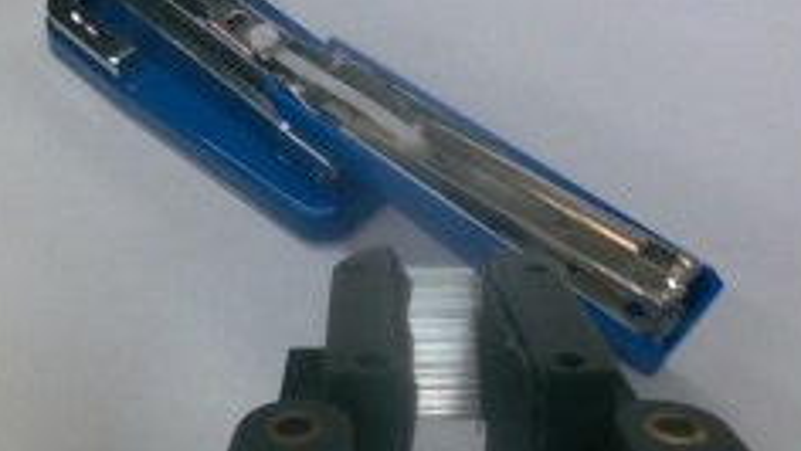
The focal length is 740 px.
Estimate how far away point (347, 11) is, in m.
0.24
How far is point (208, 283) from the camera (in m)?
0.19
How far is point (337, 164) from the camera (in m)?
0.19
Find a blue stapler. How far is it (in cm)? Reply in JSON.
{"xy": [327, 137], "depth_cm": 18.0}
